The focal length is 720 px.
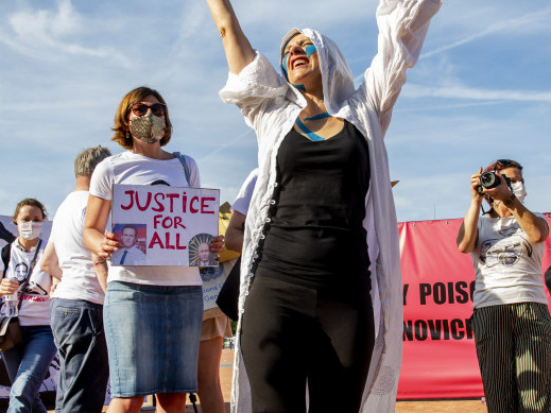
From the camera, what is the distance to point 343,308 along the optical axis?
246cm

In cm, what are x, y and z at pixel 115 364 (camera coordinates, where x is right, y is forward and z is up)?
(-75, 345, -74)

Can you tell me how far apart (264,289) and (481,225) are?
259cm

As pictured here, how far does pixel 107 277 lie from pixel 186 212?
20.7 inches

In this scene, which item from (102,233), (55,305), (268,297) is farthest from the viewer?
(55,305)

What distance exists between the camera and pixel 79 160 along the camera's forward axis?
5.20m

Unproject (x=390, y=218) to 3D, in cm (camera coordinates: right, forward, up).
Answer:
(44, 272, -4)

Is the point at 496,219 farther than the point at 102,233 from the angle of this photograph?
Yes

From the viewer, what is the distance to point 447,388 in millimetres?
10400

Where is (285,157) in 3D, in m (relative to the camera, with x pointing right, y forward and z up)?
(0.04, 2.65, 0.18)

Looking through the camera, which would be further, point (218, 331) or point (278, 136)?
point (218, 331)

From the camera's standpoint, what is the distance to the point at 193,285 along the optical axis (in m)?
3.65

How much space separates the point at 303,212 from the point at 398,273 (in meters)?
0.48

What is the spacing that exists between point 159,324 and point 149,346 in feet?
0.38

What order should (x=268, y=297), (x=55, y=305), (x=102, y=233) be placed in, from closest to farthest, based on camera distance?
(x=268, y=297)
(x=102, y=233)
(x=55, y=305)

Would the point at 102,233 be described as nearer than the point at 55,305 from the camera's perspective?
Yes

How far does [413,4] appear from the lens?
9.10 feet

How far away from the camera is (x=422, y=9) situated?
2775 mm

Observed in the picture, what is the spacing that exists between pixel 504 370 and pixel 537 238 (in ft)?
2.68

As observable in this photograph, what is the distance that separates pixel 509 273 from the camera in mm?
4359

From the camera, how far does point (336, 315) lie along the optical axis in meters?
2.45

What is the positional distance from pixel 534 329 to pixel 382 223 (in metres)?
2.00

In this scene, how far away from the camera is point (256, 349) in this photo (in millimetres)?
2462
